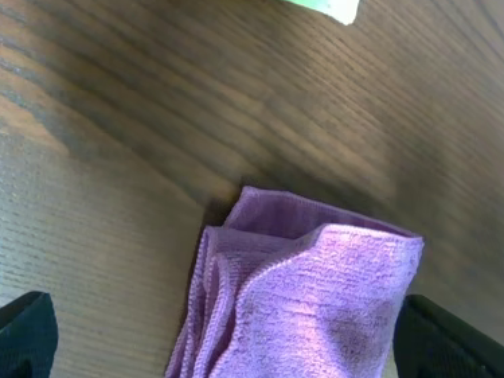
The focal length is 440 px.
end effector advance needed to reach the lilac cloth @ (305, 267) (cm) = 11.0
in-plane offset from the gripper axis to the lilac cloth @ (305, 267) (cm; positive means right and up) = (4.5, -7.7)
